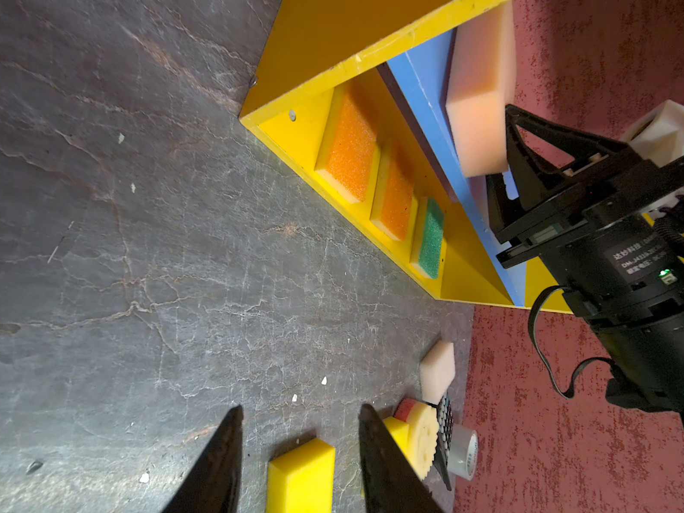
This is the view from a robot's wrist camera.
Operator: Working up from the photo's lower edge, would the orange sponge located at column 345, row 164 be met later than the green-topped sponge located at column 425, row 255?
Robot: Yes
Operator: Relative to the orange sponge located at column 345, row 164, does the green-topped sponge located at column 425, row 255 belong to the foreground or the background of the shot?
Robot: The background
